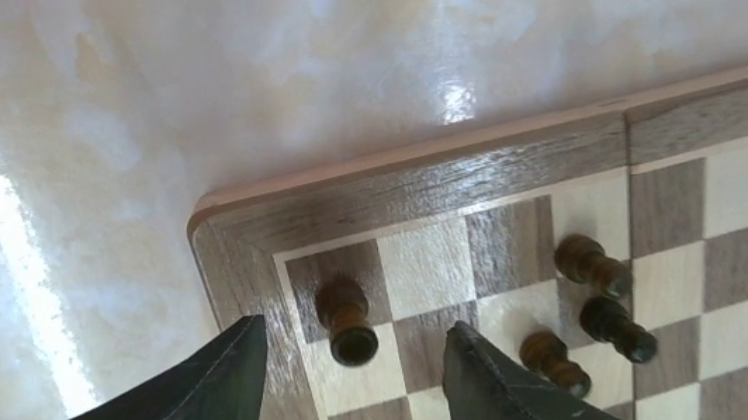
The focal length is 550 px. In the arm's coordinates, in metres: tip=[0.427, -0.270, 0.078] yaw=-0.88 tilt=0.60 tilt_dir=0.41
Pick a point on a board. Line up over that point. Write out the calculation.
Board: at (454, 180)
Where the gripper would land: (349, 328)
Offset right in the picture ≈ 0.039 m
Offset up in the picture ≈ 0.036 m
Picture right, in the arm's axes = (cos(yaw), sin(yaw)) = (cos(-0.88), sin(-0.88)) = (0.637, -0.771)
Picture up, in the arm's axes = (-sin(yaw), cos(yaw)) = (0.771, 0.637)
Move = offset right * picture right + offset up * picture up = 0.039 * (0.637, -0.771) + 0.036 * (0.771, 0.637) = (0.053, -0.007) m
Target = tip + move = (0.427, -0.270) + (0.053, -0.007) = (0.480, -0.277) m
Distance to move = sqrt(0.053^2 + (-0.007)^2) = 0.053 m
Already lined up (within 0.02 m)? 0.053 >= 0.02, so no
